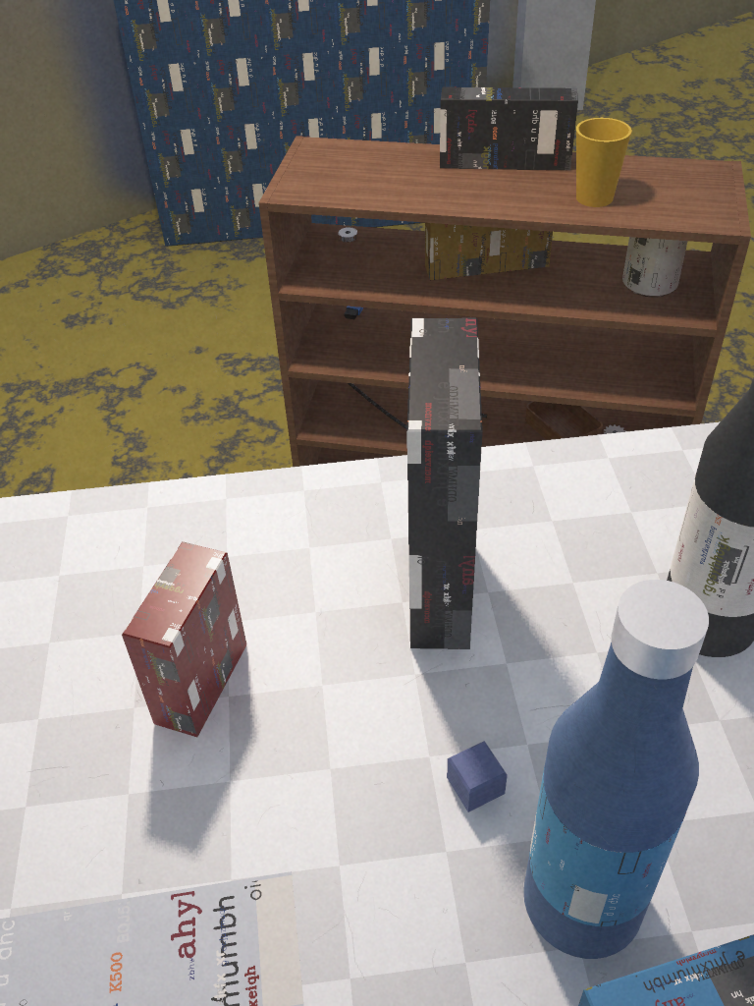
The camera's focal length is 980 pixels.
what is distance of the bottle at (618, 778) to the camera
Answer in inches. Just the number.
14.5
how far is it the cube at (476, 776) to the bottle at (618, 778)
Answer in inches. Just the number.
6.3
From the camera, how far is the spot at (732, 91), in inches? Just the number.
119.4
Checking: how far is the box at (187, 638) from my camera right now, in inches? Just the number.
20.6
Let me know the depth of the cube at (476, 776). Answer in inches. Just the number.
20.4
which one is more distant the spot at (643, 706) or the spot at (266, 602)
spot at (266, 602)
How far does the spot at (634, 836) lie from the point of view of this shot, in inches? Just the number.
15.0
